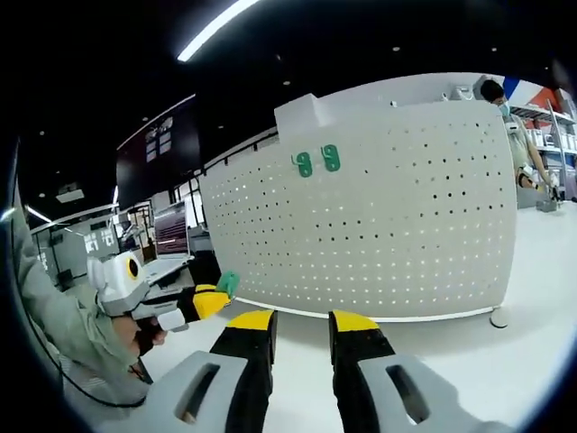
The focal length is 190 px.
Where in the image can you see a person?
[521, 135]

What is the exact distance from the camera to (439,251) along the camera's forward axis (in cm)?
24.1

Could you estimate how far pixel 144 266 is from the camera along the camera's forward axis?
675 mm

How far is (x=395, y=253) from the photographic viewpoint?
11.01 inches

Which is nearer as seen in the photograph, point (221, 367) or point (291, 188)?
point (221, 367)

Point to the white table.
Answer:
[469,360]

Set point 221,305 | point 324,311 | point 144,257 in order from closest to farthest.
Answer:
point 221,305
point 324,311
point 144,257

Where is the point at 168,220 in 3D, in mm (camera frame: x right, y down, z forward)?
(-610, -5, 747)

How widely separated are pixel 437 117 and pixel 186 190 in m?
6.489

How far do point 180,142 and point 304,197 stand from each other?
58.3 centimetres

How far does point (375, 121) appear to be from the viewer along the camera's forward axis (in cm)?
24.8

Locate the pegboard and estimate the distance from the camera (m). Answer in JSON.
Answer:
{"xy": [380, 225], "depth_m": 0.284}

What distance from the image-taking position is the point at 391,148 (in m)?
0.247

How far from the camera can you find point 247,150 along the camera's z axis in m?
3.967

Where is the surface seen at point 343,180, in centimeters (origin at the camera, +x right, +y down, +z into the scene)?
(7.4, -6.6, 29.7)

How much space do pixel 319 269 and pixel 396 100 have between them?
280.3 cm

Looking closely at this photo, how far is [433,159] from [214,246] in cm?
56.1

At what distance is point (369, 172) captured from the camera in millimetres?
274

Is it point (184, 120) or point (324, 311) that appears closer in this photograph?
point (324, 311)

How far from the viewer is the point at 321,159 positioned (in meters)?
0.307

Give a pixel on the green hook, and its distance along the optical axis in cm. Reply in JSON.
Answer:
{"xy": [228, 283], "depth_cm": 21.4}
